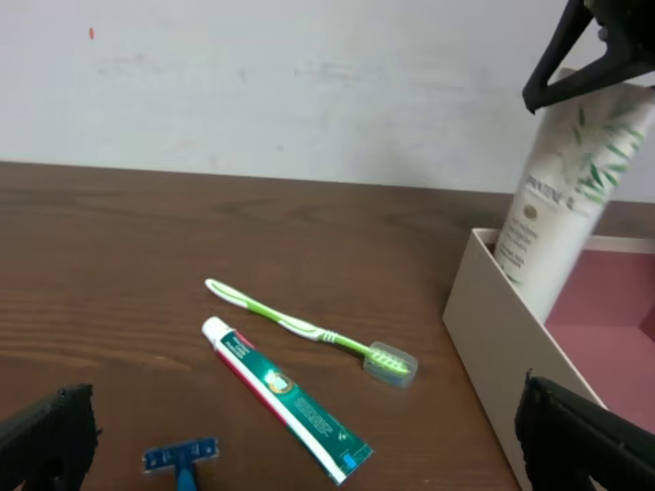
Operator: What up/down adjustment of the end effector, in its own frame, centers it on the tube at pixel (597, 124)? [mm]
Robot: 25mm up
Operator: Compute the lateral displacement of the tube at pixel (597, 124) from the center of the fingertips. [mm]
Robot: 168mm to the right
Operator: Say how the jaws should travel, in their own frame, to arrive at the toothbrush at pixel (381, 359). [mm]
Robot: 62mm to the right, then 142mm down, then 181mm forward
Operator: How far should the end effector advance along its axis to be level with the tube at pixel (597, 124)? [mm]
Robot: 180mm
